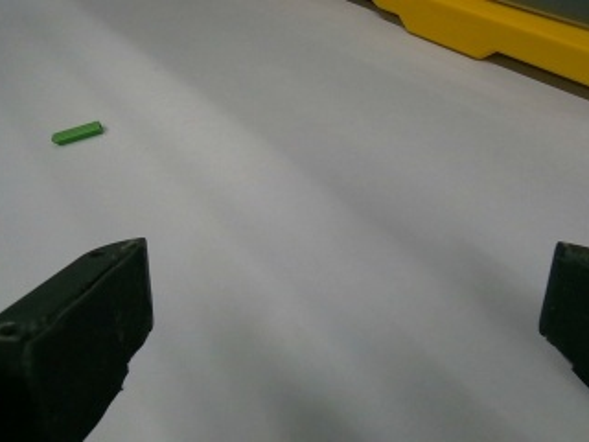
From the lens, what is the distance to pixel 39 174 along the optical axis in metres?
0.204

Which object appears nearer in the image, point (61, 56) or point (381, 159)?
point (381, 159)

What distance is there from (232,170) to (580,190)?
147 mm

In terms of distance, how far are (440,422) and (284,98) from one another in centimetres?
16.7

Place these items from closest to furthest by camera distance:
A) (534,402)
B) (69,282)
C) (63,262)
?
(69,282) < (534,402) < (63,262)

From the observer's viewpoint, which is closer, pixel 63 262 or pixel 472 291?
pixel 472 291

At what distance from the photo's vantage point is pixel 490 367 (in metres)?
0.121

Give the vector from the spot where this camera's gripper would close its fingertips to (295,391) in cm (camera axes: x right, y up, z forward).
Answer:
(-1.1, -4.5, 1.3)

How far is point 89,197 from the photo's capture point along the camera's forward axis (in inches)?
7.43

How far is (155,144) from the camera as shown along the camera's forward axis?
0.206m

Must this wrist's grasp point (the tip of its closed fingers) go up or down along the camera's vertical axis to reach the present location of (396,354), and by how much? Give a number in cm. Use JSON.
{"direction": "down", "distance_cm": 3.4}

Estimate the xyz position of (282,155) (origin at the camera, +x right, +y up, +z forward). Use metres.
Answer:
(-0.005, 0.031, 0.189)

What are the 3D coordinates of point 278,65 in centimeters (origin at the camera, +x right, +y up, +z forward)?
(-0.9, 9.1, 23.4)

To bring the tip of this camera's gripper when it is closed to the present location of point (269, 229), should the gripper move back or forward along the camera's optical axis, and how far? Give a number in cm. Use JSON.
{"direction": "forward", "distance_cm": 5.2}

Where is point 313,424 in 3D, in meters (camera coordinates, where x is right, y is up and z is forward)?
(0.006, -0.061, 0.119)

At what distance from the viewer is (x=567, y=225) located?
0.147m

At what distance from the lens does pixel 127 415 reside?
0.128 meters

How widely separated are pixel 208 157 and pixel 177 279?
0.066 m

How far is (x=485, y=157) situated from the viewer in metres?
0.173

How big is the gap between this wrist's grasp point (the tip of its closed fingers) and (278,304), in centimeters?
4.2

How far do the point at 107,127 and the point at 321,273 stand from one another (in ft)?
0.490

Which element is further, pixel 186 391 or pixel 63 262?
pixel 63 262

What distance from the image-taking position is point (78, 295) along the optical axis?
0.065 meters

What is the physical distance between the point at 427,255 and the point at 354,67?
127mm

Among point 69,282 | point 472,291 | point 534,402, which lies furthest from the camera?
point 472,291

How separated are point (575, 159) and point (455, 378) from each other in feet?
0.366

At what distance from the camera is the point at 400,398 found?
12.0cm
